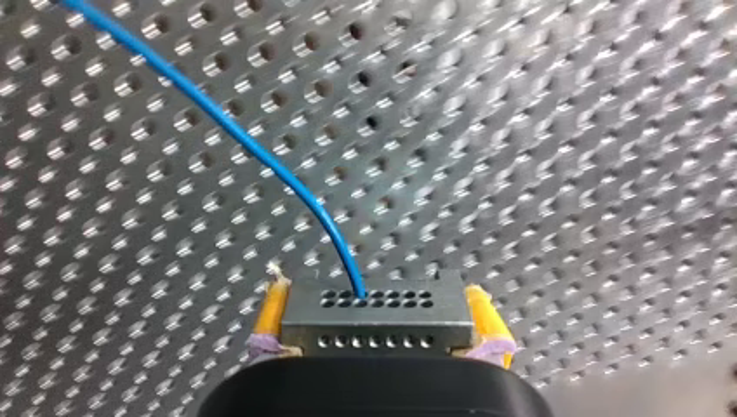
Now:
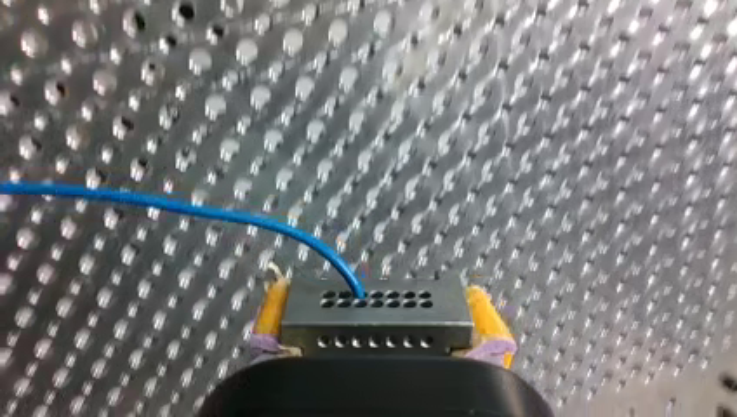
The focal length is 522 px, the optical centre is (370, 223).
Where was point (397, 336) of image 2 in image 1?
moved
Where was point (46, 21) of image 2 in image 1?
out of view
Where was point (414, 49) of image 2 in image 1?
out of view
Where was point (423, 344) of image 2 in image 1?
moved
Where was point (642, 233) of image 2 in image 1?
out of view
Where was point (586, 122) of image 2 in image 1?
out of view
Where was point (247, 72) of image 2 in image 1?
out of view
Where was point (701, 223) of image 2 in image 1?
out of view
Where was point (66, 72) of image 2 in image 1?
out of view
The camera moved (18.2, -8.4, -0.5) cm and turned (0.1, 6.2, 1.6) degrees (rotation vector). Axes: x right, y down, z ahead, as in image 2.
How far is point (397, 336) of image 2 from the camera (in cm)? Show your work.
In image 1: it moved, so can't triangulate
Estimated depth: about 12.1 cm
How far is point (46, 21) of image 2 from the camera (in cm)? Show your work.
In image 1: out of view, so can't triangulate
Estimated depth: about 20.7 cm
